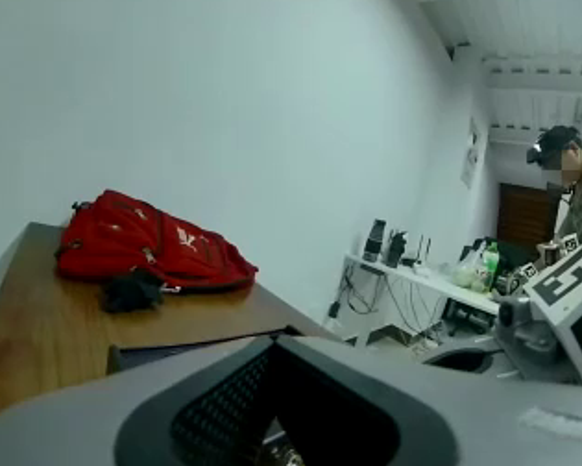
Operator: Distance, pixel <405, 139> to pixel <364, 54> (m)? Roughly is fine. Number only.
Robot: 0.7
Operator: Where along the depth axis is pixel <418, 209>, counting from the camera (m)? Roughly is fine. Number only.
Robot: 2.3
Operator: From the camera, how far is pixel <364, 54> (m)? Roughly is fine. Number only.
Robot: 1.3
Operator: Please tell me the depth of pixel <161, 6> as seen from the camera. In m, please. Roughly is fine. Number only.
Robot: 0.7
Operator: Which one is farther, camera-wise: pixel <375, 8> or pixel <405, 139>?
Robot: pixel <405, 139>
